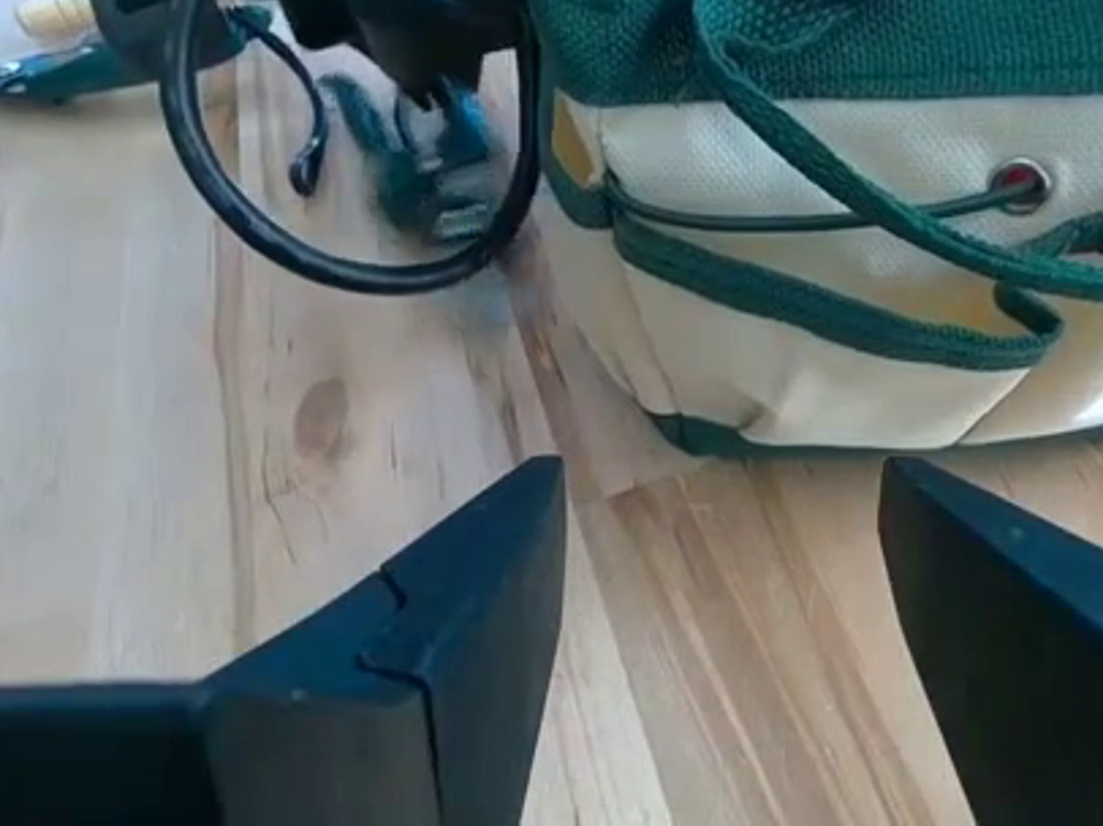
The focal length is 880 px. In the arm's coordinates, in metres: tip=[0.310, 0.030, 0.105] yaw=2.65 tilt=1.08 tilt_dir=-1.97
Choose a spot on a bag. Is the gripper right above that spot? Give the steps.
Bag: pixel (992, 202)
Spot straight below the gripper: (787, 761)
Offset right in the image ≈ 0.045 m
Offset up in the image ≈ 0.058 m
Image right, in the arm's axes = (cos(yaw), sin(yaw)) = (cos(2.65), sin(2.65)) = (-0.882, 0.472)
Image up, in the arm's axes = (-sin(yaw), cos(yaw)) = (-0.472, -0.882)
Move = offset right × image right + offset up × image up = 0.045 × (-0.882, 0.472) + 0.058 × (-0.472, -0.882) = (-0.067, -0.030) m
New position = tip + move = (0.310, 0.030) + (-0.067, -0.030) = (0.243, 0.000) m
Length of the move = √((-0.067)² + (-0.030)²) = 0.073 m
Lined up (within 0.02 m)? 0.073 ≥ 0.02, so no
